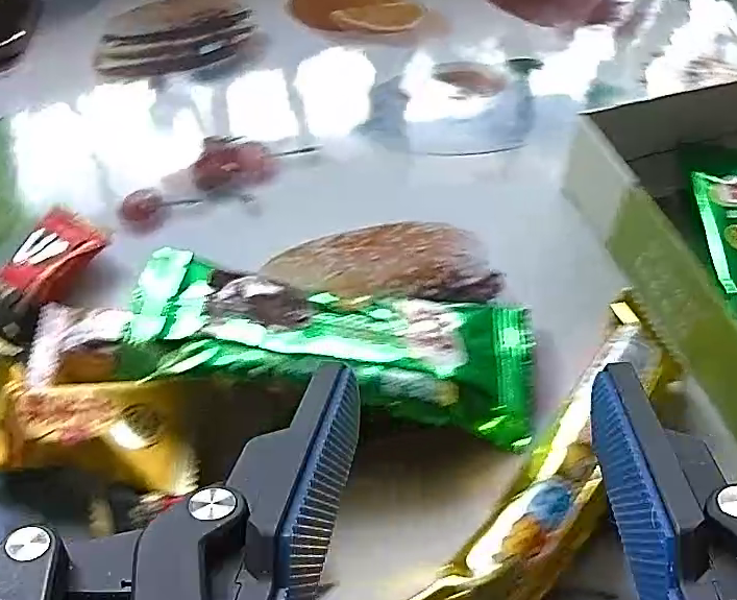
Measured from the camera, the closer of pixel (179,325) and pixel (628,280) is pixel (179,325).
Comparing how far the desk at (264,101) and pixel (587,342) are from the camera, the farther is the desk at (264,101).
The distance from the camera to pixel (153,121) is 28.1 centimeters.
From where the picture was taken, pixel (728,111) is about 24.9 centimeters away.
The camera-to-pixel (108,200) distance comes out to 25.4 centimeters.
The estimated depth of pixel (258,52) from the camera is 30.9 centimeters.
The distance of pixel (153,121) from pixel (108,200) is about 5.0 centimeters.
